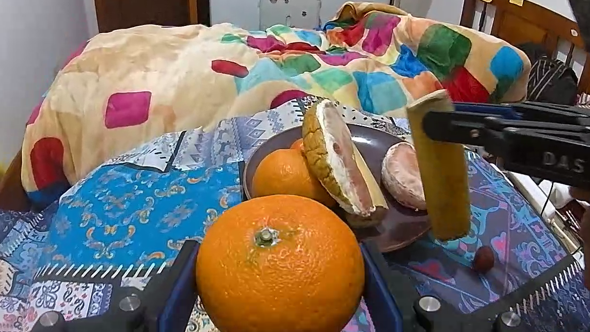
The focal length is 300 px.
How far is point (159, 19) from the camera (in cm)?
212.7
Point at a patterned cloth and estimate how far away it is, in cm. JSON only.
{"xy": [112, 206], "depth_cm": 25.6}
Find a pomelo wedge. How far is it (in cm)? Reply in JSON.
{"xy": [343, 163], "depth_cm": 19.9}
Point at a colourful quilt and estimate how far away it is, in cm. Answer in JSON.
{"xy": [232, 76], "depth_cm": 56.8}
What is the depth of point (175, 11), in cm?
211.4
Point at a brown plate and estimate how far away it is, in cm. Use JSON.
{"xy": [405, 230], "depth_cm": 22.4}
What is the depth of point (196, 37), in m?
0.80
